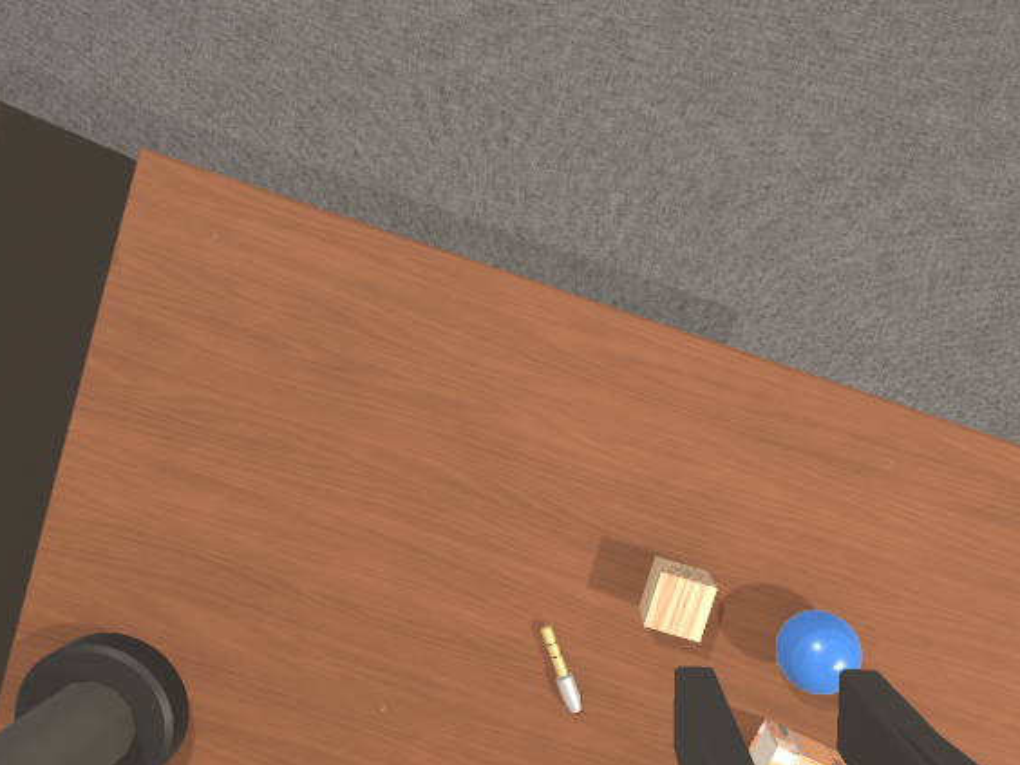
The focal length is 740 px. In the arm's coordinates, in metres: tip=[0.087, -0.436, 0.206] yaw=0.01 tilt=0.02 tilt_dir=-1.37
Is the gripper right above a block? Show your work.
Block: at (677, 599)
Spot straight below the gripper: (653, 486)
Error right in the picture ≈ 0.010 m
Error up in the picture ≈ -0.053 m
Picture right, in the arm's axes = (cos(yaw), sin(yaw)) = (cos(0.01), sin(0.01)) = (1.000, 0.010)
Picture up, in the arm's axes = (-sin(yaw), cos(yaw)) = (-0.010, 1.000)
Move = error right × picture right + error up × picture up = 0.010 × (1.000, 0.010) + (-0.053) × (-0.010, 1.000) = (0.011, -0.053) m
New position = tip + move = (0.087, -0.436) + (0.011, -0.053) = (0.098, -0.489) m
Distance to move = √(0.011² + (-0.053)²) = 0.054 m
Lined up (within 0.02 m)? 0.054 ≥ 0.02, so no
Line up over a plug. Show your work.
Plug: at (561, 671)
Spot straight below the gripper: (653, 486)
Error right in the picture ≈ -0.049 m
Error up in the picture ≈ -0.103 m
Picture right, in the arm's axes = (cos(yaw), sin(yaw)) = (cos(0.01), sin(0.01)) = (1.000, 0.010)
Picture up, in the arm's axes = (-sin(yaw), cos(yaw)) = (-0.010, 1.000)
Move = error right × picture right + error up × picture up = -0.049 × (1.000, 0.010) + (-0.103) × (-0.010, 1.000) = (-0.048, -0.103) m
New position = tip + move = (0.087, -0.436) + (-0.048, -0.103) = (0.039, -0.539) m
Distance to move = √((-0.048)² + (-0.103)²) = 0.114 m
Lined up before moving (within 0.02 m)? 0.114 ≥ 0.02, so no
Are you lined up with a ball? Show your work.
Ball: at (816, 650)
Spot straight below the gripper: (653, 486)
Error right in the picture ≈ 0.079 m
Error up in the picture ≈ -0.075 m
Picture right, in the arm's axes = (cos(yaw), sin(yaw)) = (cos(0.01), sin(0.01)) = (1.000, 0.010)
Picture up, in the arm's axes = (-sin(yaw), cos(yaw)) = (-0.010, 1.000)
Move = error right × picture right + error up × picture up = 0.079 × (1.000, 0.010) + (-0.075) × (-0.010, 1.000) = (0.080, -0.074) m
New position = tip + move = (0.087, -0.436) + (0.080, -0.074) = (0.167, -0.510) m
Distance to move = √(0.080² + (-0.074)²) = 0.109 m
Lined up (within 0.02 m)? 0.109 ≥ 0.02, so no
